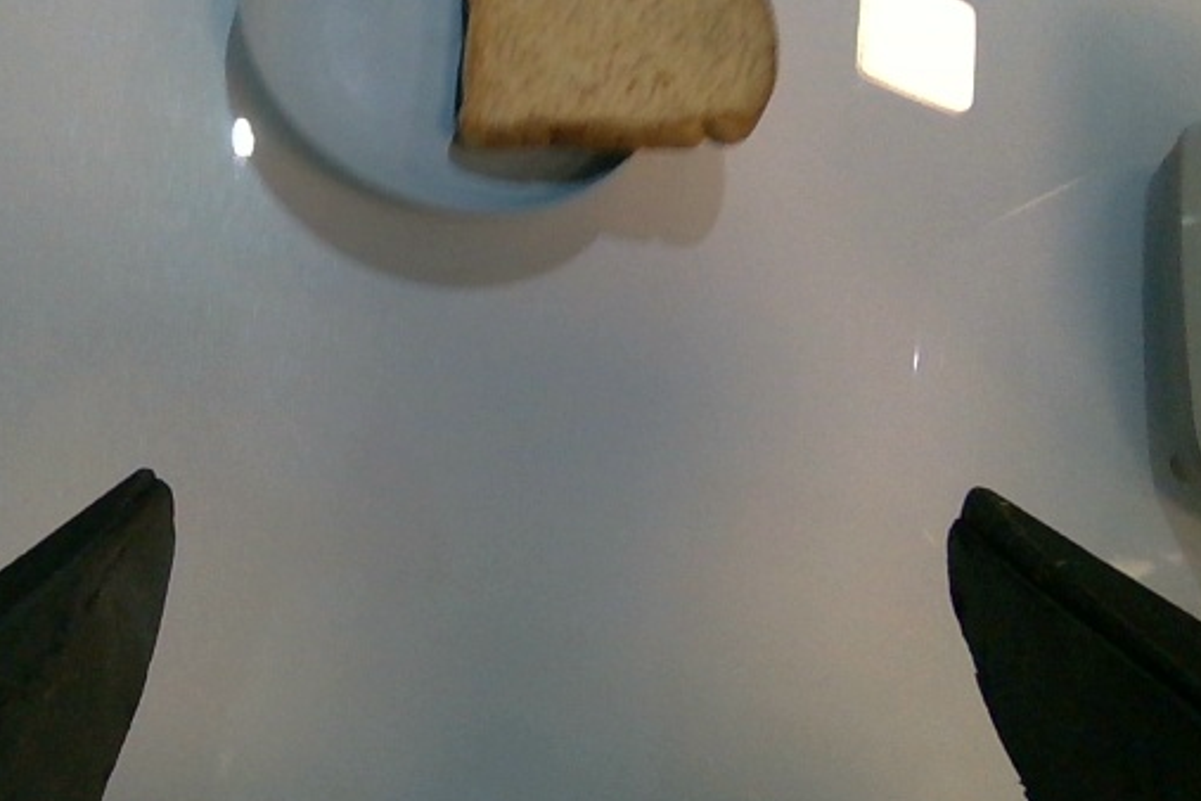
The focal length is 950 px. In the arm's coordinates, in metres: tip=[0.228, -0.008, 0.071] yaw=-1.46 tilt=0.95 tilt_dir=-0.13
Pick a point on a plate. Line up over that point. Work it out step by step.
Plate: pixel (342, 15)
Where the gripper would land: (235, 633)
Gap right in the image ≈ 0.016 m
Gap up in the image ≈ 0.261 m
Image right, in the arm's axes = (cos(yaw), sin(yaw)) = (cos(-1.46), sin(-1.46)) = (0.111, -0.994)
Image up, in the arm's axes = (-sin(yaw), cos(yaw)) = (0.994, 0.111)
Move = gap right × image right + gap up × image up = 0.016 × (0.111, -0.994) + 0.261 × (0.994, 0.111) = (0.261, 0.013) m
Target = tip + move = (0.228, -0.008) + (0.261, 0.013) = (0.489, 0.005) m
Distance to move = √(0.261² + 0.013²) = 0.261 m
Lined up already (within 0.02 m)? 0.261 ≥ 0.02, so no
